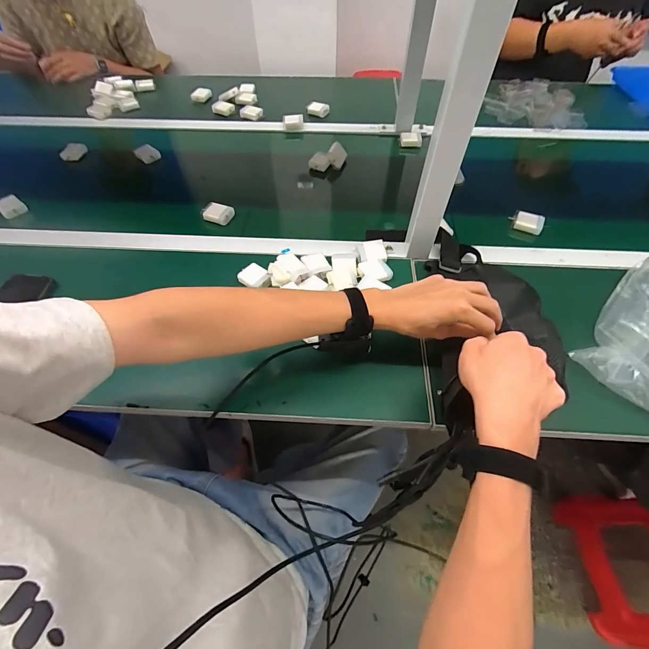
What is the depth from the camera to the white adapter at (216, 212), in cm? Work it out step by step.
Edge pixels: (202, 209), (233, 218)
True size parallel to the image plane ≈ 6.4 cm
Apparent size = sqrt((233 - 202)^2 + (218 - 209)^2) = 32 px
Focal length ≈ 340 px
Distance = focal length * true size / apparent size = 340 * 6.4 / 32 = 68.0 cm
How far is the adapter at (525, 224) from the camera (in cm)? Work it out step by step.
Edge pixels: (509, 219), (543, 227)
True size parallel to the image plane ≈ 6.8 cm
Apparent size = sqrt((543 - 509)^2 + (227 - 219)^2) = 35 px
Distance = focal length * true size / apparent size = 340 * 6.8 / 35 = 66.1 cm
